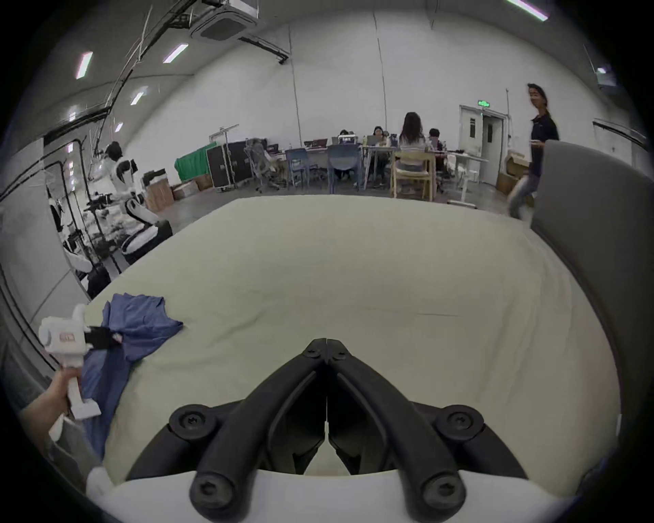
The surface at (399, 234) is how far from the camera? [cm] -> Approximately 65.1 centimeters.
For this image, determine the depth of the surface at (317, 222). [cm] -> Looks like 79.5 centimeters.
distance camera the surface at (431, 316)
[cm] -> Roughly 34.7 centimeters from the viewpoint.
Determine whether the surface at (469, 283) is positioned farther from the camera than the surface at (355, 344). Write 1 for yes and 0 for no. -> 1
